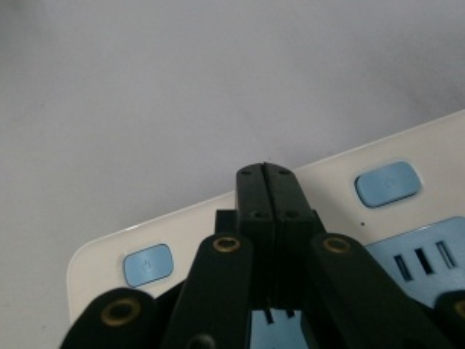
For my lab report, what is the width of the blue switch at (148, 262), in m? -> Somewhere near 0.011 m.
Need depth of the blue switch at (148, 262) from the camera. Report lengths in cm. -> 11.5 cm or so.
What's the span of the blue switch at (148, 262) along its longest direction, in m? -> I'd guess 0.018 m.
